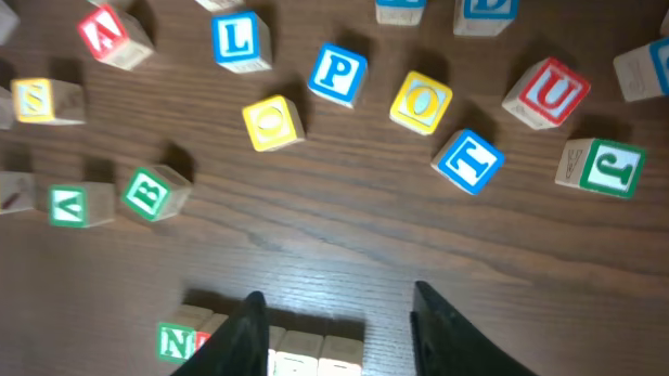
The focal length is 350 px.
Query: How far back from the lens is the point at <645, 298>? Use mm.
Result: 240 millimeters
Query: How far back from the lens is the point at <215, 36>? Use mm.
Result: 228 millimeters
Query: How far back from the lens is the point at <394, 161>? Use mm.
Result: 252 millimeters
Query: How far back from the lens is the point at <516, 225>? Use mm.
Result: 246 millimeters
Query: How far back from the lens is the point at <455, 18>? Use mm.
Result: 227 millimeters
